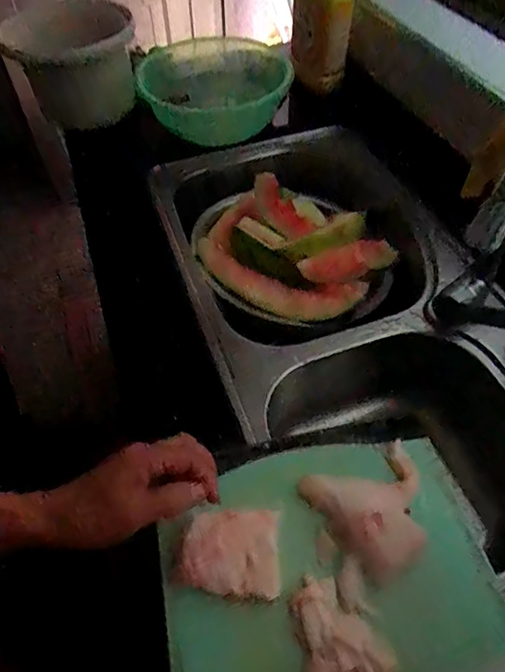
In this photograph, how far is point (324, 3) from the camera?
33.41 inches

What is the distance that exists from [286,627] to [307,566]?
53 millimetres

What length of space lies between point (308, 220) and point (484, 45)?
0.597 metres

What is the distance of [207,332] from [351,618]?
1.410 ft

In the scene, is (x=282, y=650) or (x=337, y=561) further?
(x=337, y=561)

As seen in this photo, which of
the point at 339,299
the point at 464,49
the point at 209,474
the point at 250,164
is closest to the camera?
the point at 209,474

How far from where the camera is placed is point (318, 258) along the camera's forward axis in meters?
0.744

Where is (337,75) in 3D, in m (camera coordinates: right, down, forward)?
(0.167, -0.510, 0.908)

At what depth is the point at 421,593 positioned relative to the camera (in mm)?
429

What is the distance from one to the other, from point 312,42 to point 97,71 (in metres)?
0.411

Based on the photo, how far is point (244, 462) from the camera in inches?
19.54

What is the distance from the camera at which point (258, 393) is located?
0.614 meters

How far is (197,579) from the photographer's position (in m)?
0.408

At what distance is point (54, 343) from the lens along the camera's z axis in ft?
3.105

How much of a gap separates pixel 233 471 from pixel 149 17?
66.05 inches

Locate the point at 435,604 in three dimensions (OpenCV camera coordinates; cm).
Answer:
(16.8, 24.8, 42.5)

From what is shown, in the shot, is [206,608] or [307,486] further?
[307,486]

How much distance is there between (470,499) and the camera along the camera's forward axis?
678mm

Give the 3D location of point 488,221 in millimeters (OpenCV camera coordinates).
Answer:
(190, -92, 373)

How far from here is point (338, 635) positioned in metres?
0.395

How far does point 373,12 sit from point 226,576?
0.938 meters

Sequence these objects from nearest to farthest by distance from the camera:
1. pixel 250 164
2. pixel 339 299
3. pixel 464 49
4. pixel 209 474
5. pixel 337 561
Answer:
pixel 209 474, pixel 337 561, pixel 339 299, pixel 250 164, pixel 464 49

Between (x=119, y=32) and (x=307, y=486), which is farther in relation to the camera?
(x=119, y=32)
